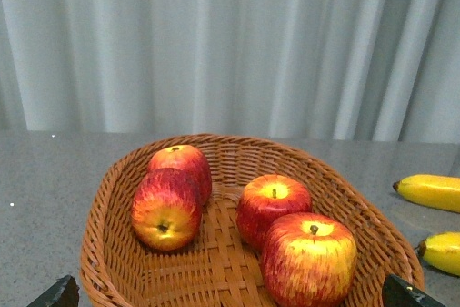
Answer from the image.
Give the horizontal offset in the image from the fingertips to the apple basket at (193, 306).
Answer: left 0.007 m
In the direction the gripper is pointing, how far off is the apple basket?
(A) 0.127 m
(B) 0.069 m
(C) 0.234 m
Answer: (A)
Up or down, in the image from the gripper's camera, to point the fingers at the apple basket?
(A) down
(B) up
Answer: (A)
